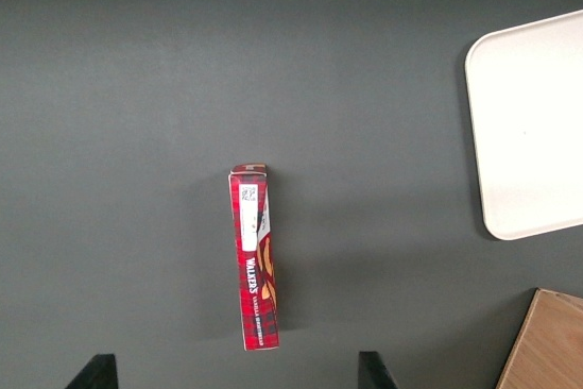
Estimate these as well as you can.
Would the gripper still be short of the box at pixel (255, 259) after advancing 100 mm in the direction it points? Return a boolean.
true
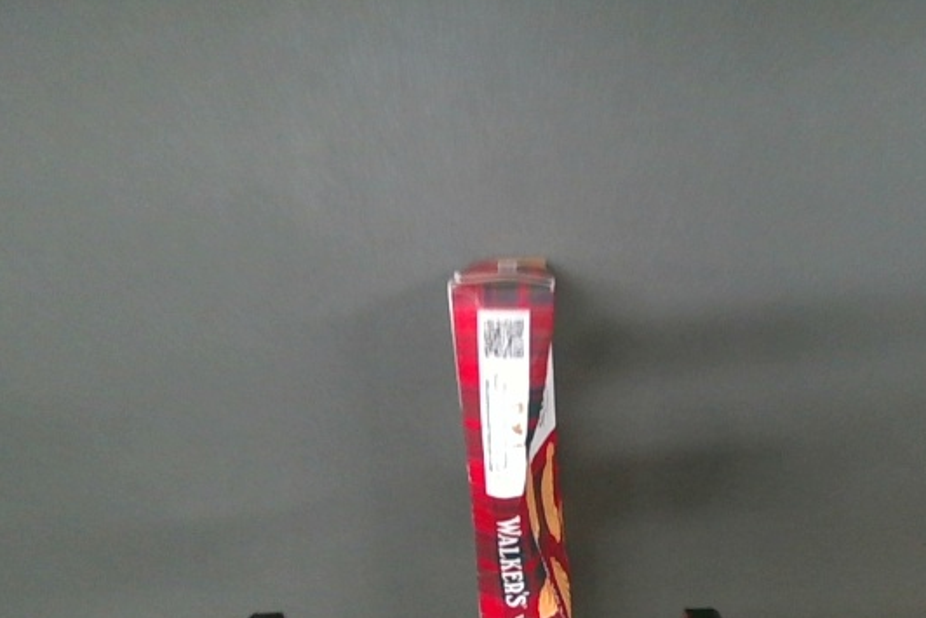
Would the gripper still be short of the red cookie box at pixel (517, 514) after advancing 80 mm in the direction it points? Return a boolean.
true
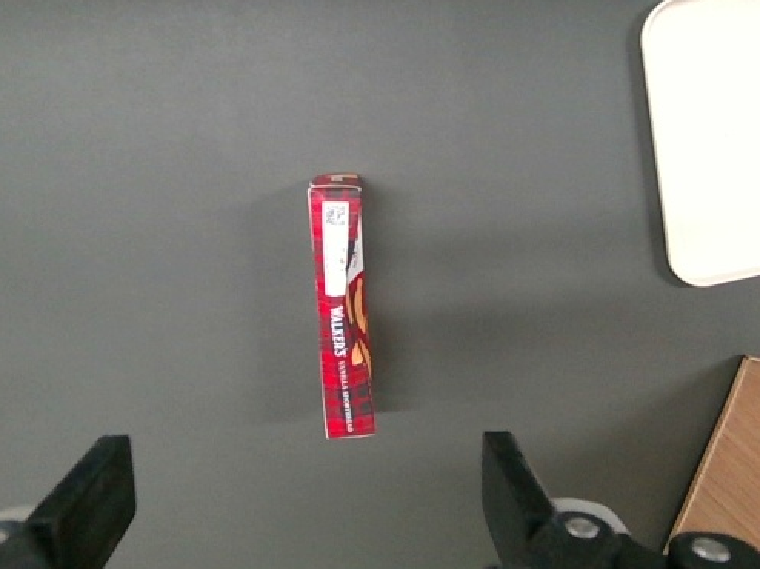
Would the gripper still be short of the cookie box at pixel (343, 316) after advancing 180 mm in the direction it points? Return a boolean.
true
